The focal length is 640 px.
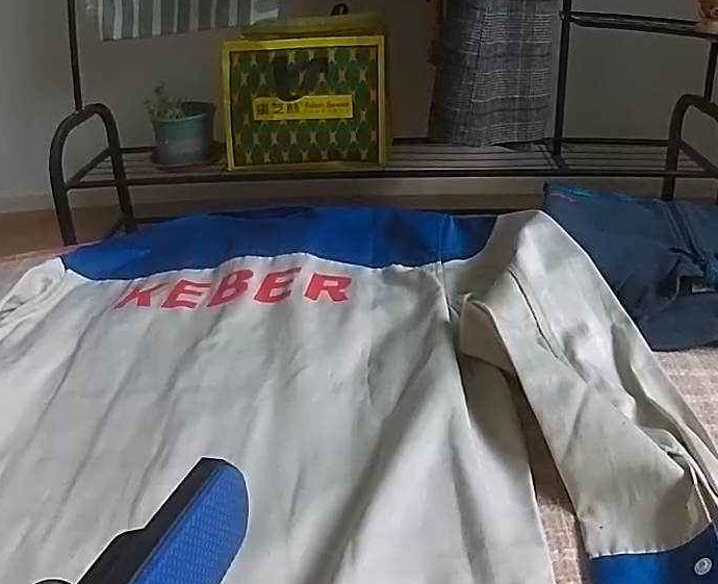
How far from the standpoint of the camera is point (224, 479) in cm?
11.5

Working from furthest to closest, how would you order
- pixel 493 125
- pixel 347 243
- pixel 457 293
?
pixel 493 125 > pixel 347 243 > pixel 457 293

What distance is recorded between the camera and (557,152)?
136.5 cm

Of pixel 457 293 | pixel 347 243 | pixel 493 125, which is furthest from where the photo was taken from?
pixel 493 125

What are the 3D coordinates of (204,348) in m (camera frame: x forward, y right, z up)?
(0.589, -0.145, -0.052)

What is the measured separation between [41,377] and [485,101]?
0.885m

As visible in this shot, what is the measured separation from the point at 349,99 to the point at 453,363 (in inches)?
34.87

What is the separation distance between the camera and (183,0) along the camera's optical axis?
1239 millimetres

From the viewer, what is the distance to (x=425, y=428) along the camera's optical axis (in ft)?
1.459

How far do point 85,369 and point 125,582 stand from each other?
55.8 centimetres

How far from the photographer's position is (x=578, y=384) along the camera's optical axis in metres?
0.425

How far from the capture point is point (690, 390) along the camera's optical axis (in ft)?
1.746

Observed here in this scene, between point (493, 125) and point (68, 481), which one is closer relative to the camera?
point (68, 481)

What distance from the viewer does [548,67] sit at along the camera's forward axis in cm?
117.0

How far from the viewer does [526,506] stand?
0.406 metres

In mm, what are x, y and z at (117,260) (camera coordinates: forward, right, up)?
(770, -307, 37)

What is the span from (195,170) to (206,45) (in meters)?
0.450

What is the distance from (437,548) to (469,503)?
40 mm

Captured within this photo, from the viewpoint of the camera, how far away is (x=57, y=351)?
0.612m

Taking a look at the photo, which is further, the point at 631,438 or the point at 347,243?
the point at 347,243

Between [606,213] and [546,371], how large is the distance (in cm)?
31.7

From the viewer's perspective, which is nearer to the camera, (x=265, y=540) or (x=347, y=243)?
(x=265, y=540)

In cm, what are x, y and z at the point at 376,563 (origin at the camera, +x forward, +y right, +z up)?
(38.1, 0.5, -17.0)
